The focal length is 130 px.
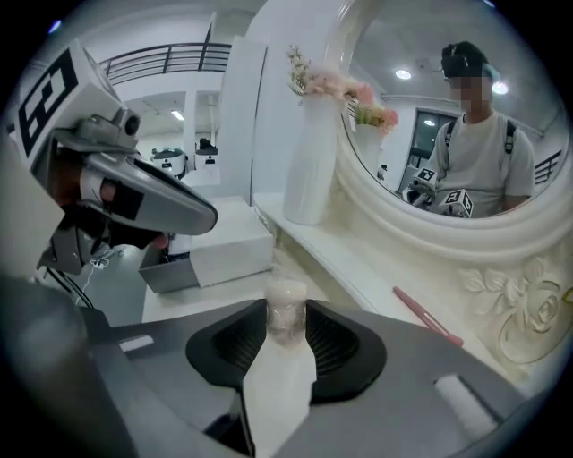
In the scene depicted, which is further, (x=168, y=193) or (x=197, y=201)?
(x=197, y=201)

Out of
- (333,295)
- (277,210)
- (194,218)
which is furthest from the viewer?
(277,210)

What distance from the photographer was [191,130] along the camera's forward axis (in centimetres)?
200.6

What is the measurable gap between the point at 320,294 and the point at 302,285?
150mm

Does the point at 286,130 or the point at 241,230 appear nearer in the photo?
the point at 241,230

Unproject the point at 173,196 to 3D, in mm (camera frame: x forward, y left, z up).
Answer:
(72, 75, 24)

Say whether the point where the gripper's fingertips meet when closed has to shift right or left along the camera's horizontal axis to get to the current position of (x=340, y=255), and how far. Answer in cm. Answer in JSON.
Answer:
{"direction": "right", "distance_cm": 9.2}

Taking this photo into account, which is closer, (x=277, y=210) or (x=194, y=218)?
(x=194, y=218)

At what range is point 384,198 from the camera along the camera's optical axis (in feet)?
0.623

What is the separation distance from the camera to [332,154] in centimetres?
21.9

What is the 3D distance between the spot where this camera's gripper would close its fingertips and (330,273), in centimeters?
10.0

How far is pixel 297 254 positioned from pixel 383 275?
0.198 metres

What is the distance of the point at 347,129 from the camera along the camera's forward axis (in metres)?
0.250

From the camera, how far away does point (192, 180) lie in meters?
1.017

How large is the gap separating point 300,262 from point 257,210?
0.601 ft

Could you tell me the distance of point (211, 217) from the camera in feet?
0.335

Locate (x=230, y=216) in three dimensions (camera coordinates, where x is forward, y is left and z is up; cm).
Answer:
(30.6, 13.3, 3.9)

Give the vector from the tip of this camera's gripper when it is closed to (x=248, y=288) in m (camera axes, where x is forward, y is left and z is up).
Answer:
(0.126, 0.063, -0.049)

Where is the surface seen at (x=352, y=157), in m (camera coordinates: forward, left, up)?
(0.235, -0.131, 0.150)

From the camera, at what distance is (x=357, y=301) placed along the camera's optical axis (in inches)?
5.52

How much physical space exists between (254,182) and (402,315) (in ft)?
3.464

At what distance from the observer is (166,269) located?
16.7 centimetres

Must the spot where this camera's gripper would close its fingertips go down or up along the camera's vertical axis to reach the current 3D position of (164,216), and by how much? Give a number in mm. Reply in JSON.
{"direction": "up", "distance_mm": 64}

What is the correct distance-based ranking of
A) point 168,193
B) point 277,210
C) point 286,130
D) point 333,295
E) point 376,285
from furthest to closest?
point 286,130
point 277,210
point 333,295
point 376,285
point 168,193

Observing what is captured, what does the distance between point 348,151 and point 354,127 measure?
104 millimetres

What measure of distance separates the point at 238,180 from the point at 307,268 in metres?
0.970

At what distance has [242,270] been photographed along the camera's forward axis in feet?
0.789
